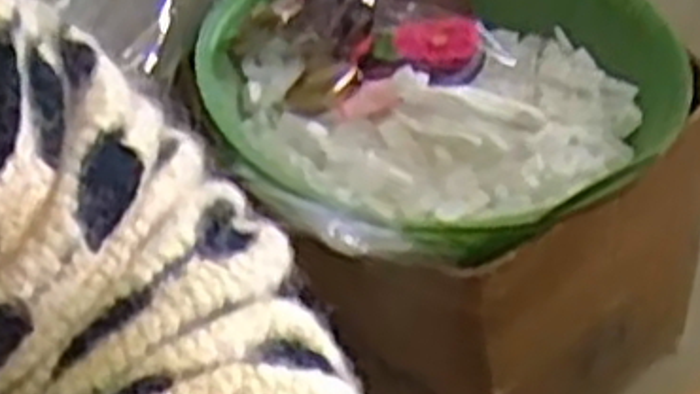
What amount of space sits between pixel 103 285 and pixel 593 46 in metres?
0.838

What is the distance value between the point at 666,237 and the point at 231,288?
2.504ft

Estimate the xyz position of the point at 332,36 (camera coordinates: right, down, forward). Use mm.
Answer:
(-15, -137, 1037)

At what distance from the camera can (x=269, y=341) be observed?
29.6cm

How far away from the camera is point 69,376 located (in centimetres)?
28.8

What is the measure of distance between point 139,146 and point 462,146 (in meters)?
0.654

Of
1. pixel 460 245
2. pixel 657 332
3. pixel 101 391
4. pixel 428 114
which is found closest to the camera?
pixel 101 391

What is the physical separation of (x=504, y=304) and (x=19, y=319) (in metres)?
0.652

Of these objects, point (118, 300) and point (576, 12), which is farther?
point (576, 12)

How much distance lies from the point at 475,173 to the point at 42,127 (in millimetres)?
690

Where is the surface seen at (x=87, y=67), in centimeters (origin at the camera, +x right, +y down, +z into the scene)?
(-6.5, -3.2, 29.9)

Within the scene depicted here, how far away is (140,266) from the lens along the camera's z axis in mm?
293

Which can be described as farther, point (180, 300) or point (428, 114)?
point (428, 114)

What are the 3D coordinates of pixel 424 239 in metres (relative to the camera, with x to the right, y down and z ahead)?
(0.051, 0.029, 0.844)

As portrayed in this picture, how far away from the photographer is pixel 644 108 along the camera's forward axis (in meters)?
1.016

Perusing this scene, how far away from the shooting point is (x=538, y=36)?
3.612ft

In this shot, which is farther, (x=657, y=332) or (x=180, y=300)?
(x=657, y=332)

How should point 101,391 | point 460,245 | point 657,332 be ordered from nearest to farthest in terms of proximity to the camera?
point 101,391
point 460,245
point 657,332

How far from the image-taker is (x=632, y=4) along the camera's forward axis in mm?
1062

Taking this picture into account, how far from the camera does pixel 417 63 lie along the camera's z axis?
102.8cm

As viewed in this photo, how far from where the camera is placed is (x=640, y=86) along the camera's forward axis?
102.5cm

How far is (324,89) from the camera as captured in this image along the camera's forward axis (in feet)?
3.324

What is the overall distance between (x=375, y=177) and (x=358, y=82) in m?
0.115
